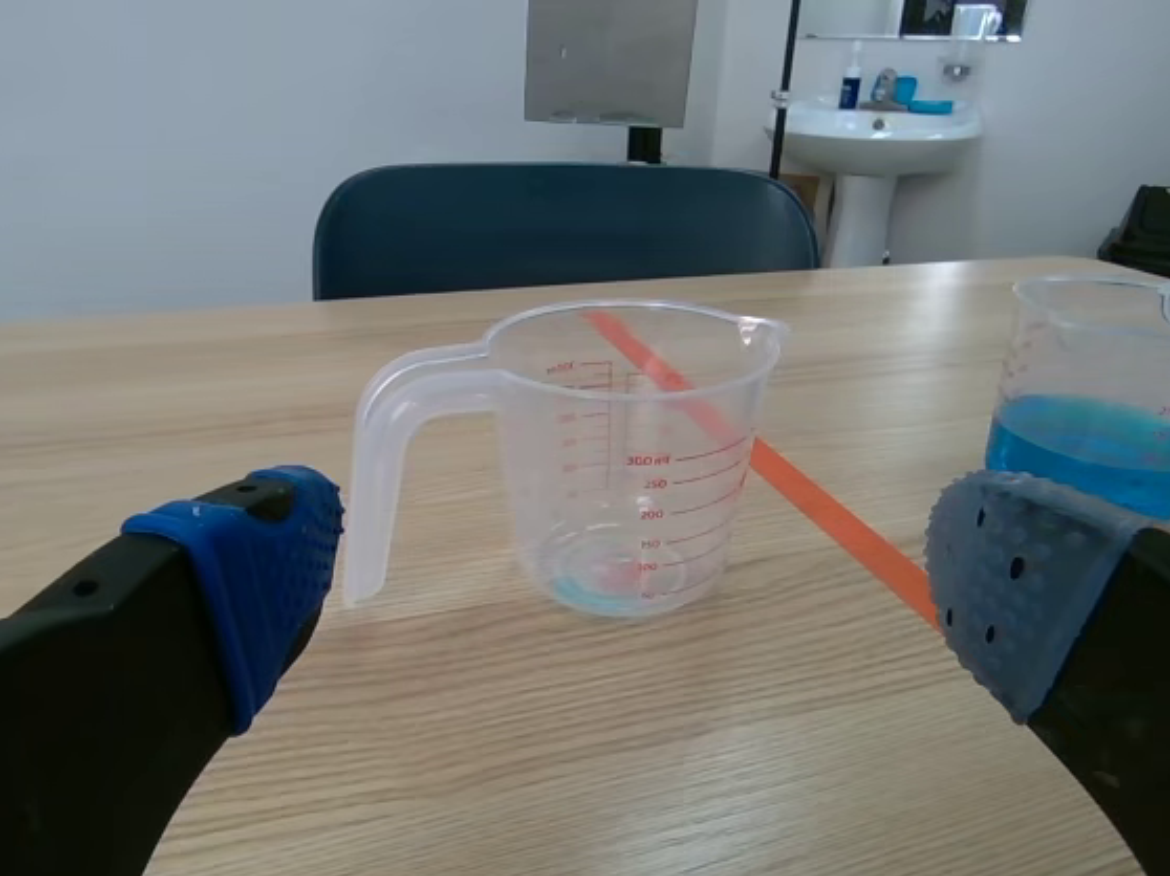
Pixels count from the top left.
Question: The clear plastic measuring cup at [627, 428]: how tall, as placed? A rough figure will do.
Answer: 9 centimeters

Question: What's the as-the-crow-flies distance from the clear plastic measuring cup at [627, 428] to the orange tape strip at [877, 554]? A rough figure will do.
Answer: 14 centimeters

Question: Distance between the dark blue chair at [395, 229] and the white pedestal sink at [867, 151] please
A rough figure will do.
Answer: 176 centimeters

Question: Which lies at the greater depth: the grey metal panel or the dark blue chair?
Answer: the grey metal panel

